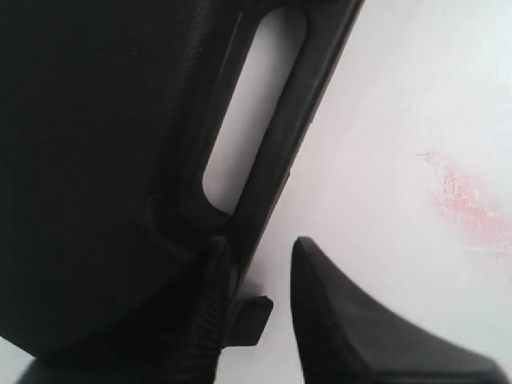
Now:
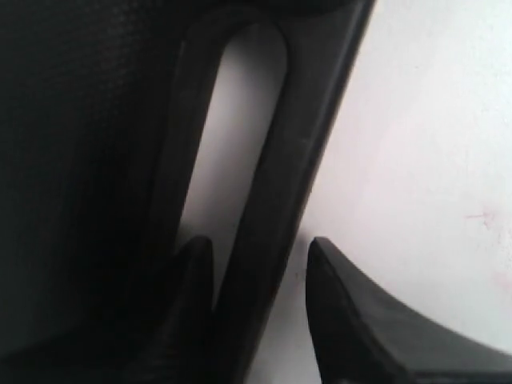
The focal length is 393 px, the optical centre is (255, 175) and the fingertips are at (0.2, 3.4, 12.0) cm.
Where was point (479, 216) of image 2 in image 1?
[423, 154]
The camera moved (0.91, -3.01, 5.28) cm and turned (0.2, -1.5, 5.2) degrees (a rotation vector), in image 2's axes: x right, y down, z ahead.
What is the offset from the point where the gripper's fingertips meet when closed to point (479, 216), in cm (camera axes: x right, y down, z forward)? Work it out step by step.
Match in image 1: (423, 154)
Lens distortion: small
Corrected for the turn = (423, 154) rotated by (-0.2, 1.5, -5.2) degrees = (433, 139)
Disparity in y = 139 - 216 = -77 px
Pixels from centre = 139 - 175 = -36 px
Depth = (focal length * move down - pixels from centre * move ahead) / disparity = (393 * (-3.01) - (-36) * 5.28) / (-77) = (-1182.93 - (-190.08)) / (-77) = -992.85 / (-77) = 12.9 cm
Right of the camera = (x - centre x) * depth / focal length = (479 - 255) * 12.9 / 393 = 7.4 cm
Down from the camera = (y - centre y) * depth / focal length = (216 - 175) * 12.9 / 393 = 1.3 cm
Offset = (right, down, depth) - fingertips = (7.4, 1.3, 12.9) - (0.2, 3.4, 12.0) = (7.2, -2.1, 0.9) cm
Between the fingers? no
